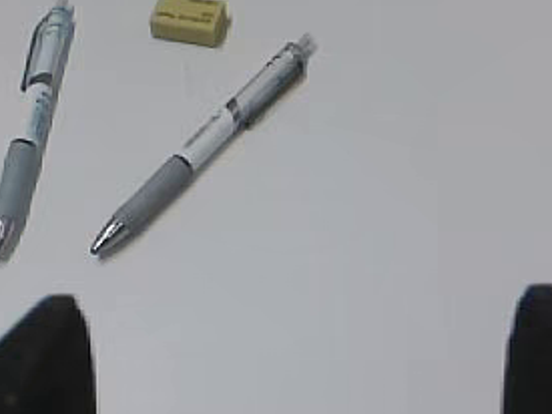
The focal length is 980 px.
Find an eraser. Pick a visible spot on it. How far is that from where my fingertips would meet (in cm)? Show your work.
Where the fingertips would meet: at (303, 367), depth ≈ 12.1 cm
Eraser: at (191, 19), depth ≈ 46.2 cm
Ahead = object depth - fingertip depth = 46.2 - 12.1 = 34.1 cm
Right of the fingertips ≈ -5.6 cm
Down from the fingertips ≈ -9.2 cm
Straight-line distance = √(ahead² + right² + down²) = √(34.1² + (-5.6)² + (-9.2)²) = 35.8 cm
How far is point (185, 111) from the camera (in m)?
0.44
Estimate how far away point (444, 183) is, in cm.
41.4
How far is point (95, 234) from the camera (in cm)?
40.0
